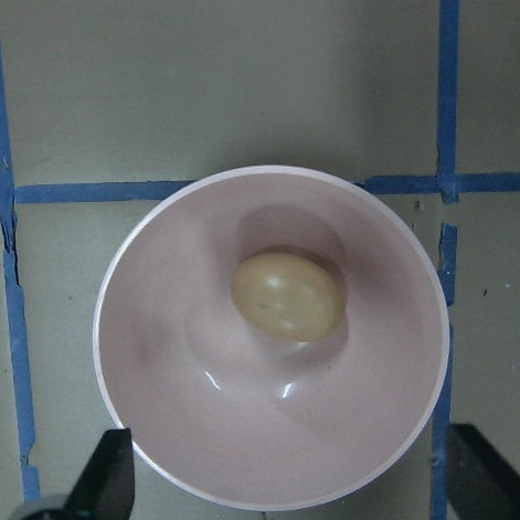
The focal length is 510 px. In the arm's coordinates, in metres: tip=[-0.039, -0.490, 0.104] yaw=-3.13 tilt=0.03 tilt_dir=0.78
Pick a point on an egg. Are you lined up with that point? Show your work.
Egg: at (287, 295)
Going straight down, the gripper lands at: (275, 342)
Gap right in the image ≈ 0.005 m
Gap up in the image ≈ 0.029 m
Image right, in the arm's axes = (cos(yaw), sin(yaw)) = (cos(-3.13), sin(-3.13)) = (-1.000, -0.012)
Image up, in the arm's axes = (-sin(yaw), cos(yaw)) = (0.012, -1.000)
Move = gap right * image right + gap up * image up = 0.005 * (-1.000, -0.012) + 0.029 * (0.012, -1.000) = (-0.005, -0.029) m
Target = tip + move = (-0.039, -0.490) + (-0.005, -0.029) = (-0.044, -0.519) m
Distance to move = sqrt((-0.005)^2 + (-0.029)^2) = 0.029 m
Lined up (within 0.02 m)? 0.029 >= 0.02, so no
